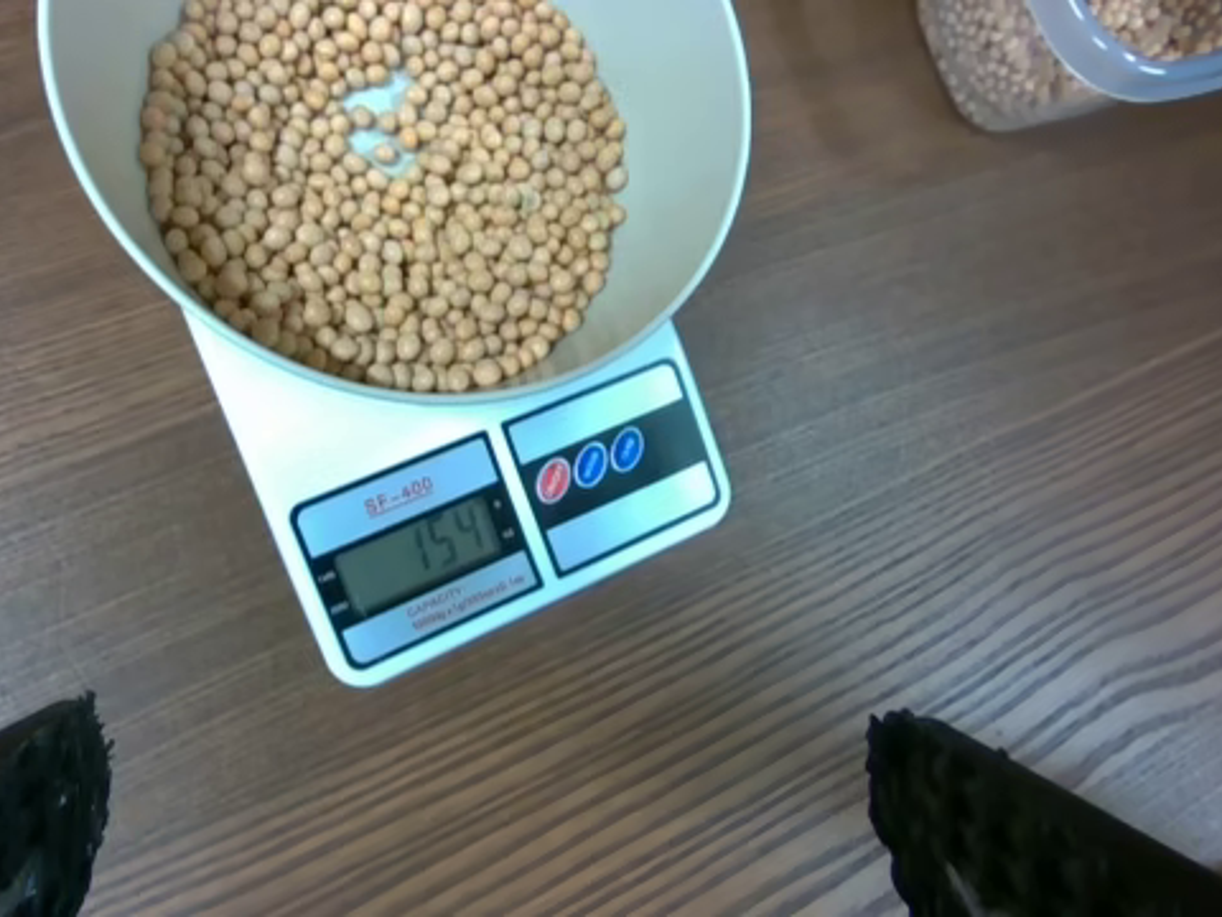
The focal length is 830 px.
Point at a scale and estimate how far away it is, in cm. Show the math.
Position in the image: (451, 513)
Edge pixels: (263, 509), (679, 343)
Apparent span = √((679 - 263)² + (509 - 343)²) = 448 px
Actual span ≈ 15.0 cm
Distance from the camera = focal length · actual span / apparent span = 830 · 15.0 / 448 = 27.8 cm
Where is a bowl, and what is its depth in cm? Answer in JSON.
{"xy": [668, 42], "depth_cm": 23.2}
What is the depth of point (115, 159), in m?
0.19
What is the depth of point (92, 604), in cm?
25.2
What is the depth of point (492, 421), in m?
0.27
